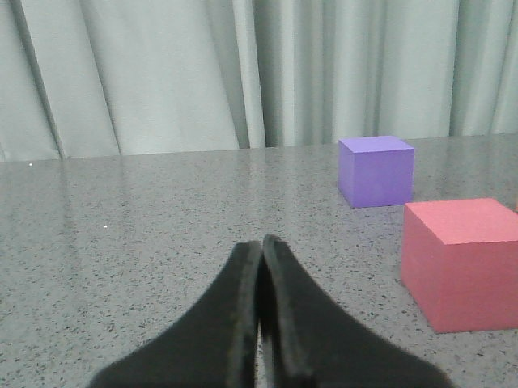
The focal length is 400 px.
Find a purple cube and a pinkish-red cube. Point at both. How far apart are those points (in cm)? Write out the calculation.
Purple cube: at (375, 165), depth ≈ 39.3 cm
Pinkish-red cube: at (459, 258), depth ≈ 21.7 cm
Offset in the image plane ≈ 5.6 cm
Depth offset = 39.3 − 21.7 = 17.6 cm
Straight-line distance = √(offset in the image plane² + depth offset²) = √(5.6² + 17.6²) = 18.5 cm
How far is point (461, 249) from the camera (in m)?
0.215
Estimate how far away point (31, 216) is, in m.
0.437
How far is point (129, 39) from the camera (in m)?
0.605
